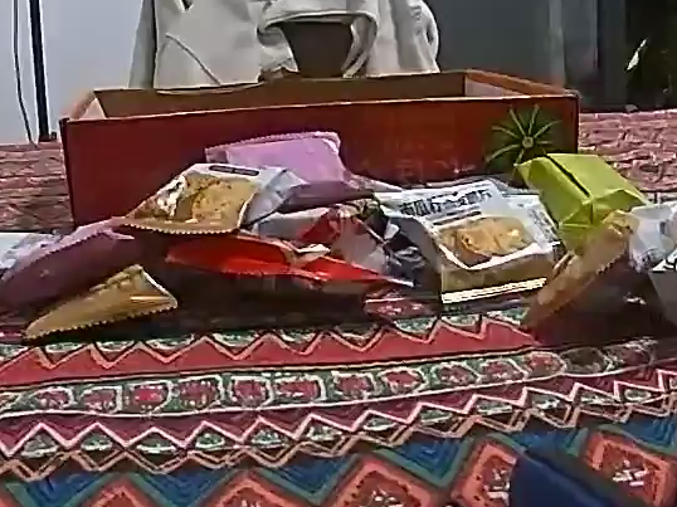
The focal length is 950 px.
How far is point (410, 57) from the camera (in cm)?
158.6
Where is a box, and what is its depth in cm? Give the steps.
Pixel: (405, 130)
Opposite edges: (64, 159), (576, 98)
Apparent size = √((576 - 64)² + (159 - 98)²) = 516 px
Physical size ≈ 32.1 cm
Distance from the camera = focal length · physical size / apparent size = 950 · 32.1 / 516 = 59.1 cm
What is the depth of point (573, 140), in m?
0.569
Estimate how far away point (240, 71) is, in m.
1.587
